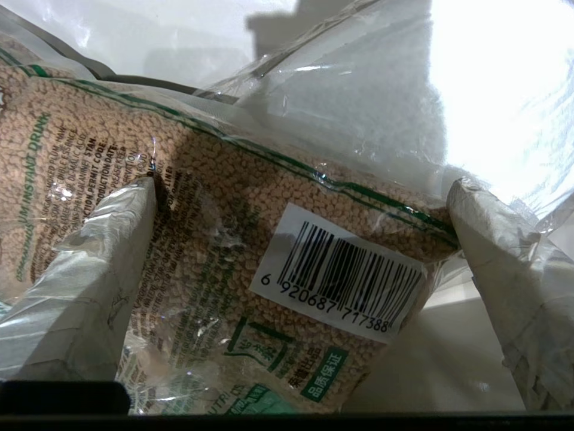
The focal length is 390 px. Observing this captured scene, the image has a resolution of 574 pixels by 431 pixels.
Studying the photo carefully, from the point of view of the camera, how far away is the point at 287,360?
197 millimetres

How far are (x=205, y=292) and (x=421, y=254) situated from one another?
10.5 centimetres

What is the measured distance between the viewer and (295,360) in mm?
198

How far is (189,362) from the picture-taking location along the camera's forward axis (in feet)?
0.65

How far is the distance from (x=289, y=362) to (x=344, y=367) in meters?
0.03

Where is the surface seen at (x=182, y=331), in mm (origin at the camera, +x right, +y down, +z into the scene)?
(-54, 59, 195)

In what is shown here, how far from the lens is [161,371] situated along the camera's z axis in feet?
0.64

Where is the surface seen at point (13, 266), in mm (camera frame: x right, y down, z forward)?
(-136, 25, 185)

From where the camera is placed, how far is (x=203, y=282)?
0.617 feet

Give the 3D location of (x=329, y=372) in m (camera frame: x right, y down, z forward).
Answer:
(0.021, 0.079, 0.194)

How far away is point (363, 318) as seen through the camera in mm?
193

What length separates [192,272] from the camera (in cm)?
18.7

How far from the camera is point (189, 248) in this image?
0.18 metres

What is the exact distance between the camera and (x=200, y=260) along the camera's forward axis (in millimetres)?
186
